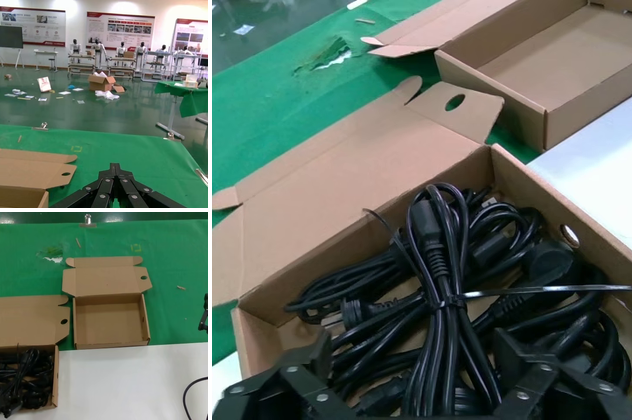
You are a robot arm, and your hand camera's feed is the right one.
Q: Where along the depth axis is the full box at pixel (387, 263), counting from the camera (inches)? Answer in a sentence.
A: The full box at pixel (387, 263) sits 10.8 inches from the camera.
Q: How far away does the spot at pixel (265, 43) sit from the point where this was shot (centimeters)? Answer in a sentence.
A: The spot at pixel (265, 43) is at a depth of 274.1 centimeters.
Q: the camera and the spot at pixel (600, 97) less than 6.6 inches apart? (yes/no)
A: no
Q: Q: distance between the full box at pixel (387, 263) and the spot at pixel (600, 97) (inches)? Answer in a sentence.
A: Taking depth into account, the full box at pixel (387, 263) and the spot at pixel (600, 97) are 9.8 inches apart.
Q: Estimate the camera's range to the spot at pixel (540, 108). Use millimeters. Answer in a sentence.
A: The spot at pixel (540, 108) sits 306 millimeters from the camera.
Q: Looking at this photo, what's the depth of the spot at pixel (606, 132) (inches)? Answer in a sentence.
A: The camera is separated from the spot at pixel (606, 132) by 13.1 inches.
